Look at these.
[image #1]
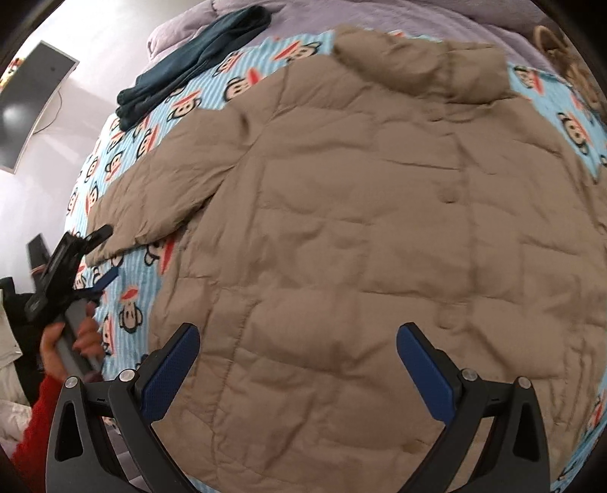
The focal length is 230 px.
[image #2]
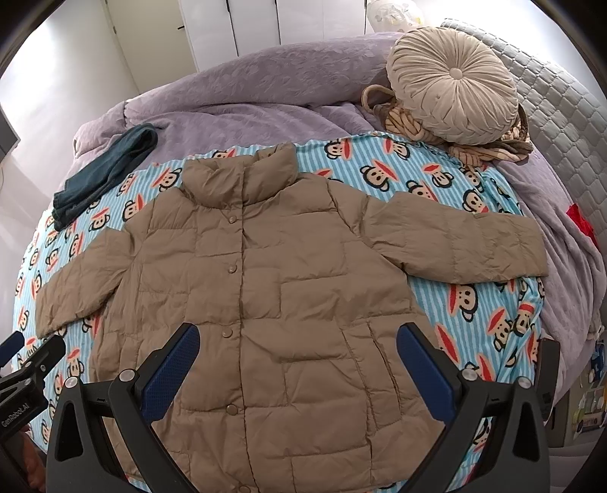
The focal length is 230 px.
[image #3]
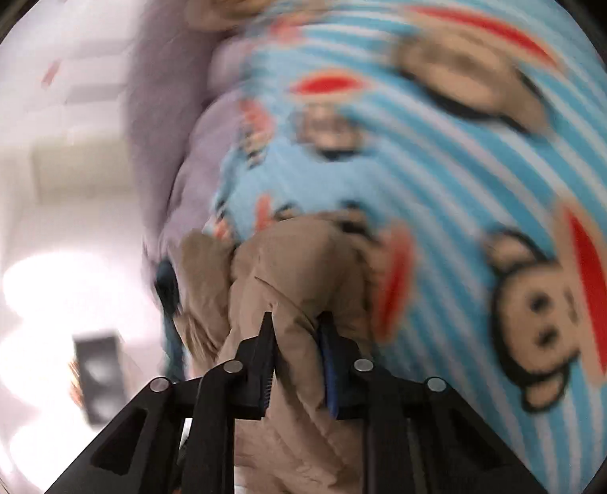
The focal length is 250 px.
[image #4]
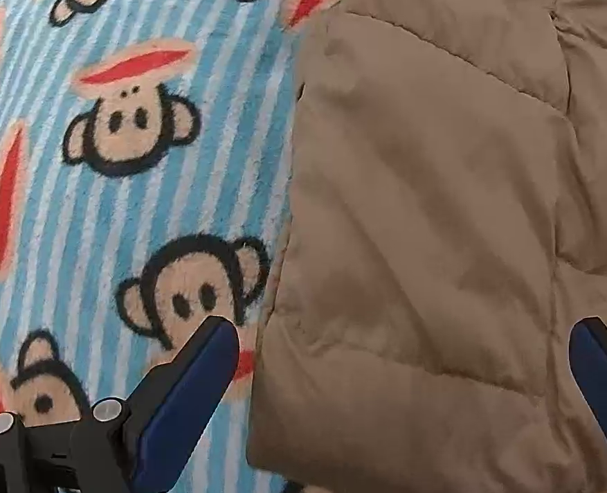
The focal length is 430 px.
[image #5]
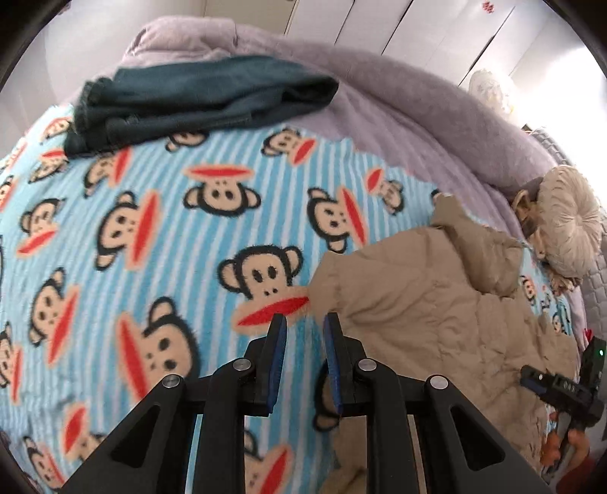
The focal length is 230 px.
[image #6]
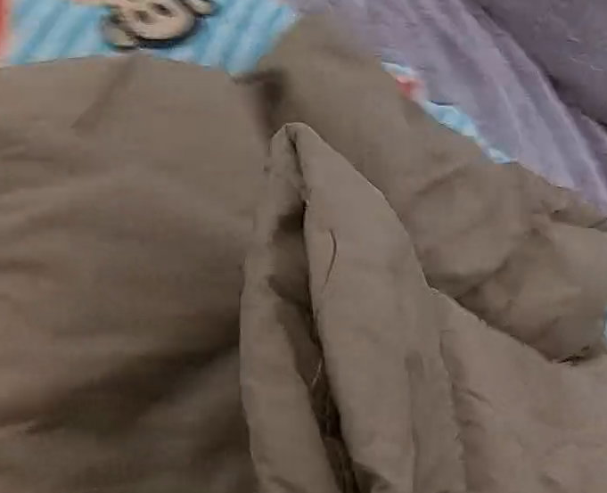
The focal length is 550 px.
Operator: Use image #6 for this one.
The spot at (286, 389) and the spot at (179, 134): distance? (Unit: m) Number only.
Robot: 0.119
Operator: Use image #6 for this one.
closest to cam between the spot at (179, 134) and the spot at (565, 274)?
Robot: spot at (179, 134)
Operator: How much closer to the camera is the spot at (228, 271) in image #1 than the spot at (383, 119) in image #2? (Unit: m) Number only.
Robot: 0.285
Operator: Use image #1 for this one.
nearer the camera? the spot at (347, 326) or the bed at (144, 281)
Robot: spot at (347, 326)
